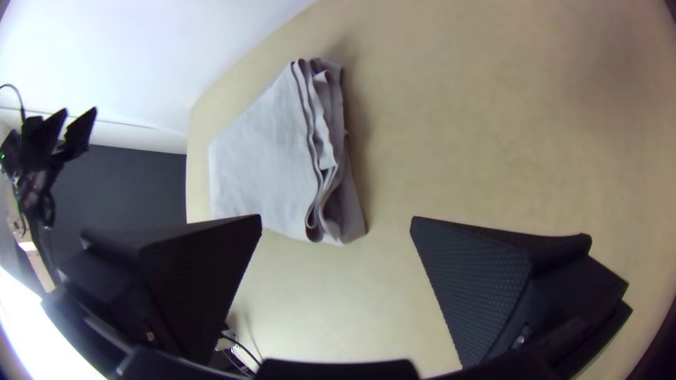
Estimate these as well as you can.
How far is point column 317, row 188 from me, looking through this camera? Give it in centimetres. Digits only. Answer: 25.2
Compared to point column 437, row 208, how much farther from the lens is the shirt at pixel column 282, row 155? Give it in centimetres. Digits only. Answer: 8.9
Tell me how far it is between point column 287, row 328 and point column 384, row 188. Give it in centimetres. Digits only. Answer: 28.9
